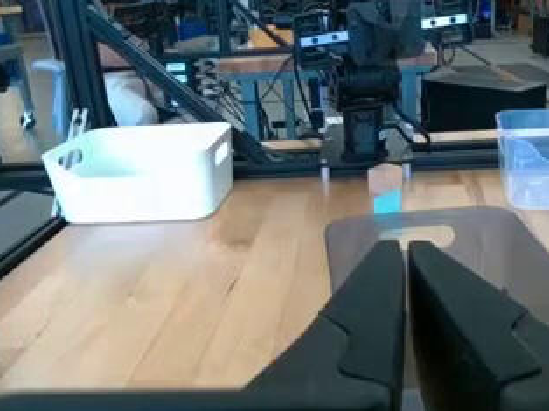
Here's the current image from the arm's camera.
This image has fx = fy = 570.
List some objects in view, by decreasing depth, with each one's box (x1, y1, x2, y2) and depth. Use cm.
- black computer tower: [421, 73, 547, 131]; 259.4 cm
- white plastic bin: [42, 122, 233, 224]; 64.1 cm

